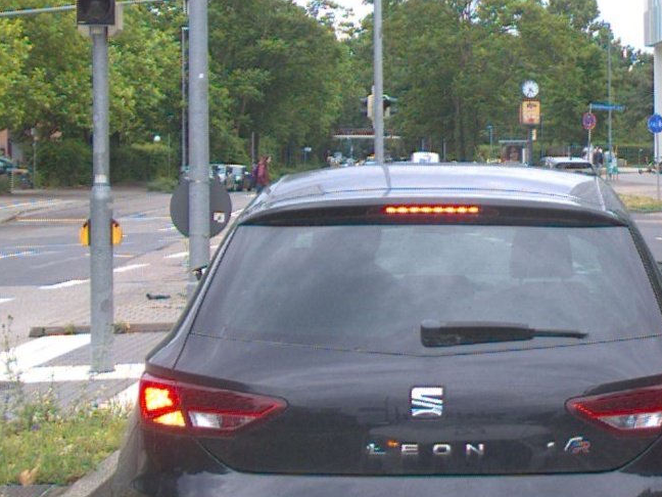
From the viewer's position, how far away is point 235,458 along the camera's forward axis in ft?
13.6

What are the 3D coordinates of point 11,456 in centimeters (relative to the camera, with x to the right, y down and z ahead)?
(-138, 86, 746)

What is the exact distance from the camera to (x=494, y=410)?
13.2 ft

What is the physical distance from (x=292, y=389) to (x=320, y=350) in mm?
122

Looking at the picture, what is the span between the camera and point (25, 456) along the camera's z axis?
755 cm

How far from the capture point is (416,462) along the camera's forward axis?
4.02 m

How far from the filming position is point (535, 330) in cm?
407

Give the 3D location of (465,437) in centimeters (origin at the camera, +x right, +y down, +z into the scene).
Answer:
(32, 43, 399)

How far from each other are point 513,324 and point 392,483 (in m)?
0.48

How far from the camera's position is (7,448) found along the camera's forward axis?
7603 millimetres

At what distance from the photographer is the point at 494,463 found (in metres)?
4.06

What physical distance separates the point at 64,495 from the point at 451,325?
3121mm

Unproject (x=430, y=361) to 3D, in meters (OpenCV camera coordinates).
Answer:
(0.24, 0.26, 3.94)

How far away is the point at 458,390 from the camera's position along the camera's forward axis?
4.03 m

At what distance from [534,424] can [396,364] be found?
1.20 ft

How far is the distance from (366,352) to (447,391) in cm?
23

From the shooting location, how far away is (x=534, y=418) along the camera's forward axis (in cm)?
405

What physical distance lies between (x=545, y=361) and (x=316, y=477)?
623 millimetres
